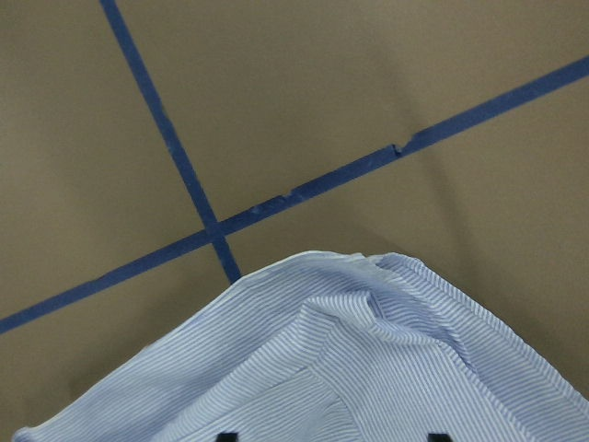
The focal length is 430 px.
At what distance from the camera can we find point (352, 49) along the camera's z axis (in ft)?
0.80

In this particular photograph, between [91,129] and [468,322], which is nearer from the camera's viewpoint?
[468,322]

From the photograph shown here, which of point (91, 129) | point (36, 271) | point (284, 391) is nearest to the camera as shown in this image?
point (284, 391)

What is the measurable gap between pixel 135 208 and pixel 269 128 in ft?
0.34

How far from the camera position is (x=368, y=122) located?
249mm

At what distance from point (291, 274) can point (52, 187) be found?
0.586 ft

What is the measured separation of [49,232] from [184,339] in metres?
0.13

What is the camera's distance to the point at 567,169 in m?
0.23

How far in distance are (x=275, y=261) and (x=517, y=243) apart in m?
0.14

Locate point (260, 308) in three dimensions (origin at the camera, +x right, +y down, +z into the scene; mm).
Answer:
(-21, 53, 254)

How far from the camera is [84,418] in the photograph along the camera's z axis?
0.909 feet

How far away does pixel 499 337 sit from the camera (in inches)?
9.19

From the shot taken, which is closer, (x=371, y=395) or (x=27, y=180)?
(x=371, y=395)

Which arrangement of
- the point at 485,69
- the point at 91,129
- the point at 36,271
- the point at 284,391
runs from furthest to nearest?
1. the point at 36,271
2. the point at 91,129
3. the point at 284,391
4. the point at 485,69

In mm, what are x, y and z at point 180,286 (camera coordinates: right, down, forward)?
(-76, 45, 282)

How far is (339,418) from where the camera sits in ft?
0.82

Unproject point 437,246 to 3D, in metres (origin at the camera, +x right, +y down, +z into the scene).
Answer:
(0.083, 0.016, 0.248)

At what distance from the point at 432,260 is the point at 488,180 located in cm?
5.5

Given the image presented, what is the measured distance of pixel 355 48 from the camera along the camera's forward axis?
0.24 m

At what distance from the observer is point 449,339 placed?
0.24 meters

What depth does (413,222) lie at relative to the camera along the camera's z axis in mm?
250

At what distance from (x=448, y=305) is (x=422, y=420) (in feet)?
0.22

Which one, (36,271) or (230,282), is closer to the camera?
(230,282)
